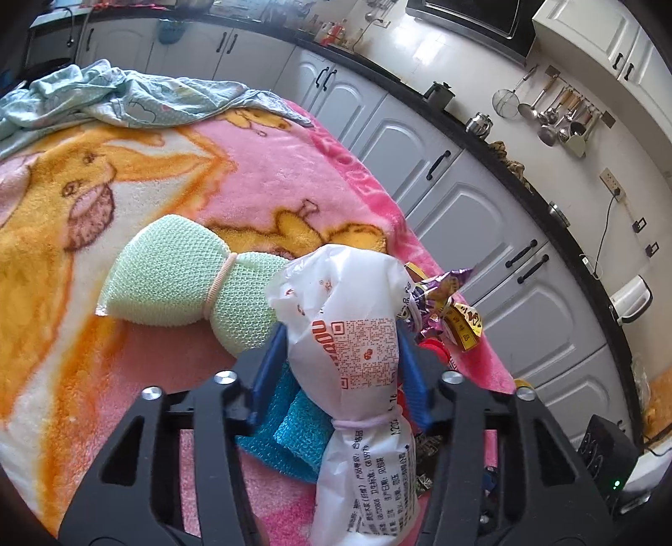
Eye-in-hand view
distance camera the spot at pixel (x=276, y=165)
The camera is 12.2 inches from the spot at pixel (x=276, y=165).
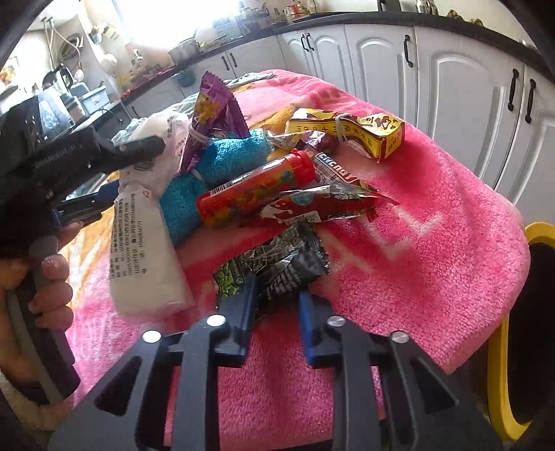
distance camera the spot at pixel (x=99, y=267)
The camera is 7.8 inches from the spot at pixel (x=99, y=267).
